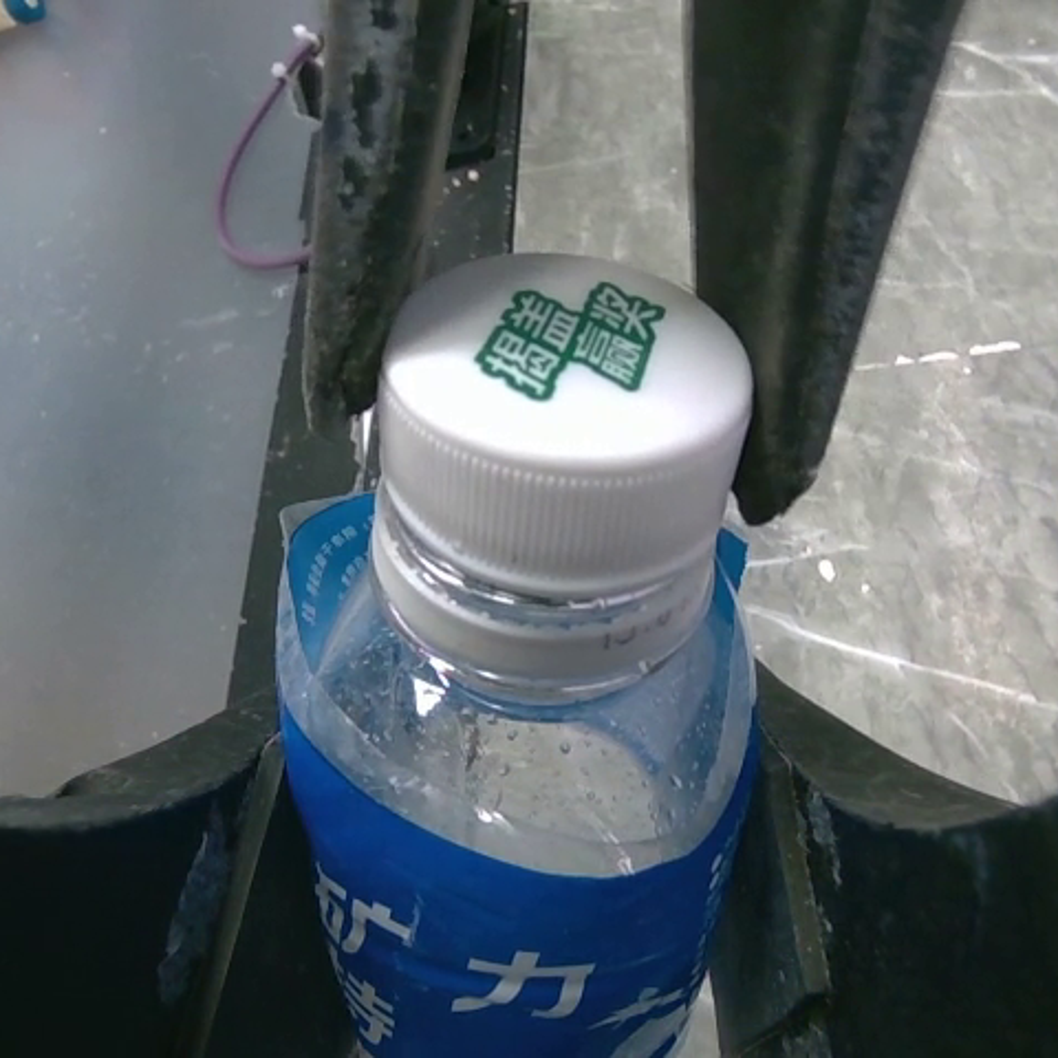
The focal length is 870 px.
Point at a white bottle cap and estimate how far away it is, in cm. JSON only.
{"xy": [565, 397], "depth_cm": 6.1}
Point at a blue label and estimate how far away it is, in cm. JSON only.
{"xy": [466, 953], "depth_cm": 7.7}
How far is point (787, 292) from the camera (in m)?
0.063
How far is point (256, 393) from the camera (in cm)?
43.6
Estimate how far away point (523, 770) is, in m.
0.074
